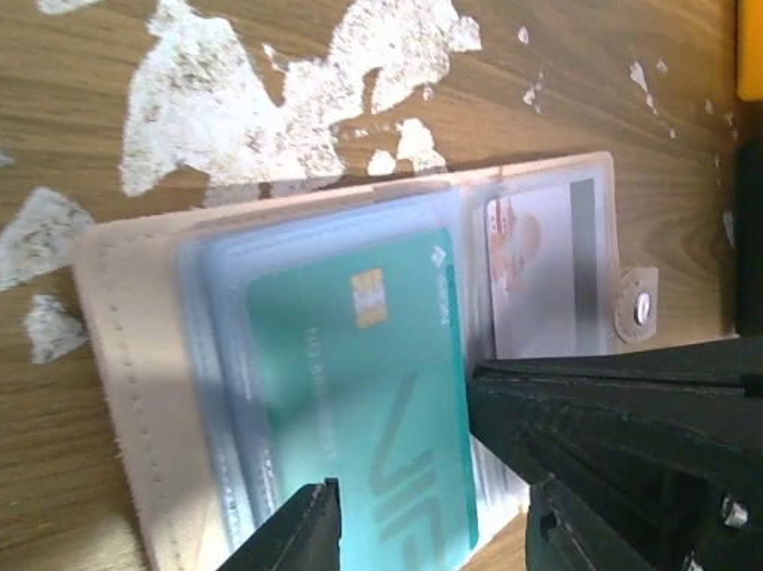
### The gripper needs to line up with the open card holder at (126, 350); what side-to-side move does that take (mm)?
left by 48 millimeters

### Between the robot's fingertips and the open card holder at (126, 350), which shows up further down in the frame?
the robot's fingertips

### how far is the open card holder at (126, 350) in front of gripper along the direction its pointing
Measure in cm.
0.9 centimeters

